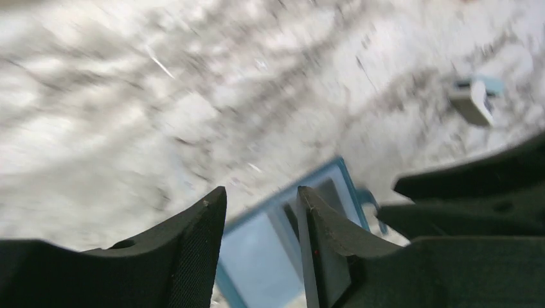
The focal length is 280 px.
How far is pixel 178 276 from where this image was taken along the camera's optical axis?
0.070 m

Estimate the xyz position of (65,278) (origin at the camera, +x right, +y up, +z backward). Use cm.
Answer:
(-2.8, -1.6, -3.7)

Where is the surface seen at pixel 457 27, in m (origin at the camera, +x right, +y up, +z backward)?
(0.206, 0.147, -0.311)

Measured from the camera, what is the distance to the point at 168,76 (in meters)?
0.206

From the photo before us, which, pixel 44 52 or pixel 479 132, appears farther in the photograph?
pixel 479 132

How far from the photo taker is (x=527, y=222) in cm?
13.4

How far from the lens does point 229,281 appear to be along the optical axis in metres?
0.238

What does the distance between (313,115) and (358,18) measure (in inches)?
3.99

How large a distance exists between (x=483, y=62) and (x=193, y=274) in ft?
1.329

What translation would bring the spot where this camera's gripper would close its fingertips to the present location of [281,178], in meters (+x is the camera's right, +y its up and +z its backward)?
(0.013, -0.001, -0.104)

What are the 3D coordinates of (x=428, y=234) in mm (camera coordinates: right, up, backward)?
(103, -52, -185)

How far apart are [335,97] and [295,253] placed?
0.496ft

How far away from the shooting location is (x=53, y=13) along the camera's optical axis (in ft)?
0.573

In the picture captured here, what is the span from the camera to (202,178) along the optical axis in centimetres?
22.6

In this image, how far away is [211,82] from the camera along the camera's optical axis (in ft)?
0.714

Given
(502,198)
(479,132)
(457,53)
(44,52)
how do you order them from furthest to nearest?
(479,132) → (457,53) → (44,52) → (502,198)

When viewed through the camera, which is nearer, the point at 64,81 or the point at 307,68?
the point at 64,81

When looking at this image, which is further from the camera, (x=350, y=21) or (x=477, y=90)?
(x=477, y=90)

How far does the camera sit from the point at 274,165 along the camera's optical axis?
24.9 cm

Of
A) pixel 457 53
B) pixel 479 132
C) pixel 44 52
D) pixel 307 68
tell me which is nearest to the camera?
pixel 44 52

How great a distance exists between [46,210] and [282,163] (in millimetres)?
178

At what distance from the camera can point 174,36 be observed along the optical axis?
0.666 feet

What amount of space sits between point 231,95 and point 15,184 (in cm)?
15.7

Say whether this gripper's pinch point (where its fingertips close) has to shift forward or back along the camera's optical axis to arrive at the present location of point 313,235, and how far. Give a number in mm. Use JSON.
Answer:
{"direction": "back", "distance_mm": 61}

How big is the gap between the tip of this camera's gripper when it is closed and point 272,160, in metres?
0.100

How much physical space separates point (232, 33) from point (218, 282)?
20.5 centimetres

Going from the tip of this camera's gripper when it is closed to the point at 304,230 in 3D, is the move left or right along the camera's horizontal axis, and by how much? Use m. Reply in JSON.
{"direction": "right", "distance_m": 0.019}
